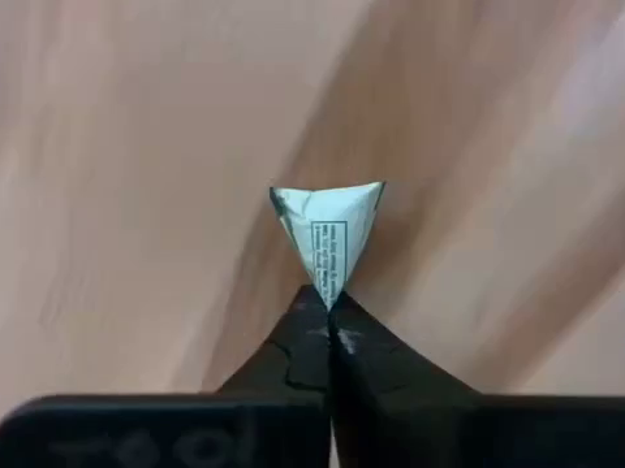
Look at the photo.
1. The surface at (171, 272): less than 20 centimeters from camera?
Yes
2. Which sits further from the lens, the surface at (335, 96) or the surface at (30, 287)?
The surface at (30, 287)
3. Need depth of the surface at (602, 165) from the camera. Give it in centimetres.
About 10.8 centimeters
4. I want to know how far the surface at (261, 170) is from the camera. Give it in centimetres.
About 10.8 centimeters
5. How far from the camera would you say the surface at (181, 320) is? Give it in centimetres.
About 12.6 centimeters
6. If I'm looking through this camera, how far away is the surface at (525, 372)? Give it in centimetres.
About 13.4 centimeters
